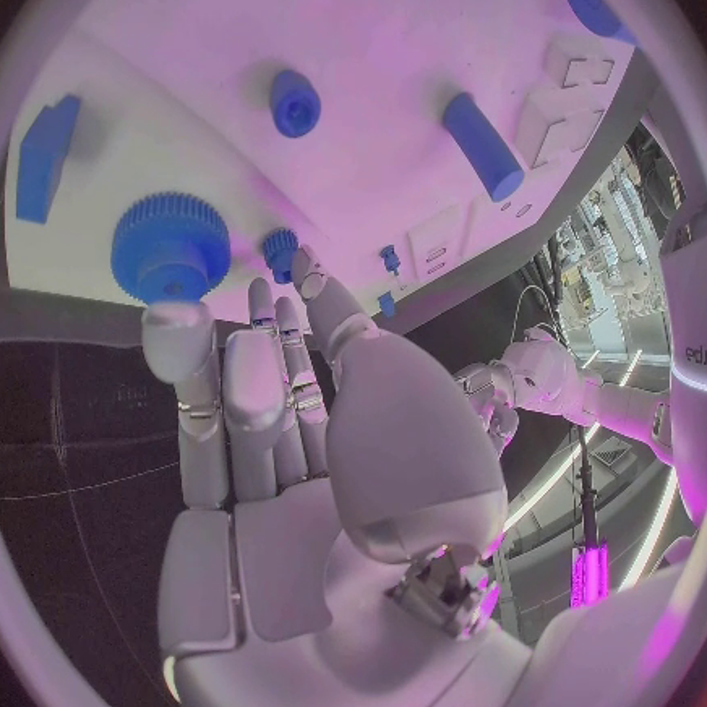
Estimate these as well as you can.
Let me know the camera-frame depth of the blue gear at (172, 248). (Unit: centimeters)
6.7 centimeters.
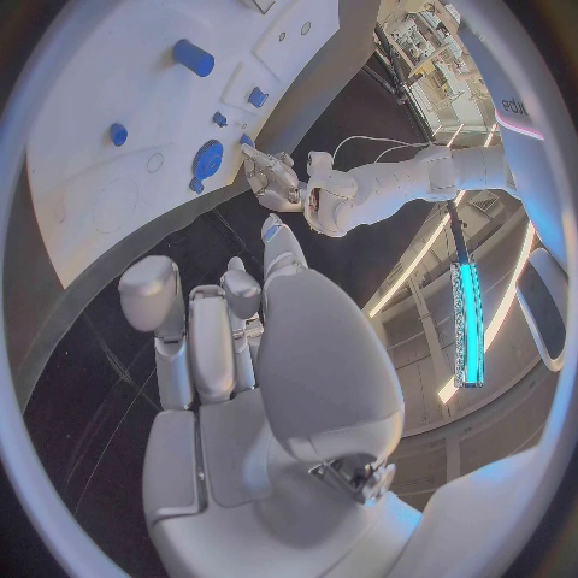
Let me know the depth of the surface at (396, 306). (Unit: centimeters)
265.0 centimeters.
